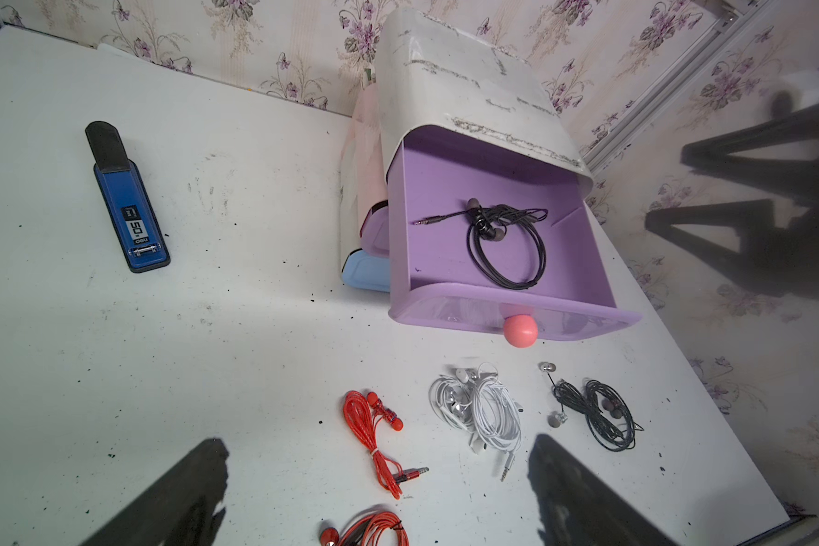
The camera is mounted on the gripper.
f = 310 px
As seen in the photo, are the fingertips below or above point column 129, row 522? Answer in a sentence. The fingertips appear above point column 129, row 522 in the photo.
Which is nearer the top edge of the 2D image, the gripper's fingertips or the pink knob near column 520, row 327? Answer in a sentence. The pink knob near column 520, row 327 is closer to the top edge than the gripper's fingertips.
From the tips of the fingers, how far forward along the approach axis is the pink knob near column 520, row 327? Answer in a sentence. Only counting the approach direction, the pink knob near column 520, row 327 is forward of the fingertip plane by 12.1 cm.
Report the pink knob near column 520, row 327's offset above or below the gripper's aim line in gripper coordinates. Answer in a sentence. In the gripper frame, the vertical correction needed to align with the pink knob near column 520, row 327 is 4.5 cm down.
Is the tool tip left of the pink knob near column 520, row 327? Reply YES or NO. YES.
